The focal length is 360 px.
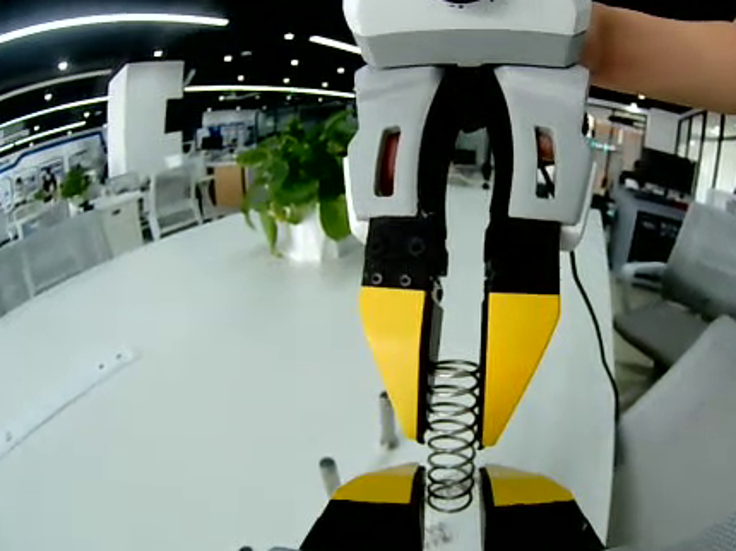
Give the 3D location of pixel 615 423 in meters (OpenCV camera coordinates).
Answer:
(0.253, 0.153, 0.290)

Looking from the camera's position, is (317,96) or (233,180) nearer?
(233,180)

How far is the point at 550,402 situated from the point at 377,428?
18.6 cm

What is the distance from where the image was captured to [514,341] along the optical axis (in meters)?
0.099

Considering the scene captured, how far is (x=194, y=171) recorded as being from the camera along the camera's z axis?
288.9cm

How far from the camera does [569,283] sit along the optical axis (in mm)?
634

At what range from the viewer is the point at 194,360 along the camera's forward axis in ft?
1.412

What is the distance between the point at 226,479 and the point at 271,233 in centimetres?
53.4

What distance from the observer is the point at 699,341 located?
218mm

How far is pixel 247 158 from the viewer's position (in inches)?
29.55

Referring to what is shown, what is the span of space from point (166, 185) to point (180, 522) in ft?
10.029

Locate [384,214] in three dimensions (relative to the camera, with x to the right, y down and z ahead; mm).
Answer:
(5, -20, 117)

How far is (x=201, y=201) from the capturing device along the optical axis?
122.89 inches

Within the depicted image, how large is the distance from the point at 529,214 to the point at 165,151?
5581mm

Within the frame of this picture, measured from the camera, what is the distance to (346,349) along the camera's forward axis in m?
0.448

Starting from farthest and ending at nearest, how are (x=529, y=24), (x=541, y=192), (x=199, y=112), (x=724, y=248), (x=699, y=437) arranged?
(x=199, y=112)
(x=724, y=248)
(x=699, y=437)
(x=541, y=192)
(x=529, y=24)

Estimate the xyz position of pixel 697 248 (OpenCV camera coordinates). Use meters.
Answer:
(1.408, -0.165, 1.098)

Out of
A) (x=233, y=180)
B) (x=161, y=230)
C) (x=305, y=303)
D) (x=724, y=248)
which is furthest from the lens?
(x=233, y=180)

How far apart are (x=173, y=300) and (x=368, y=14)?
0.637 meters

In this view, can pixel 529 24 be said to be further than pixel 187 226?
No

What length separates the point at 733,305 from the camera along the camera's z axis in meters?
0.943

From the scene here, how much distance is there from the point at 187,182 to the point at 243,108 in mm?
3728

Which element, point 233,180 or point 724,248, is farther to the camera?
point 233,180
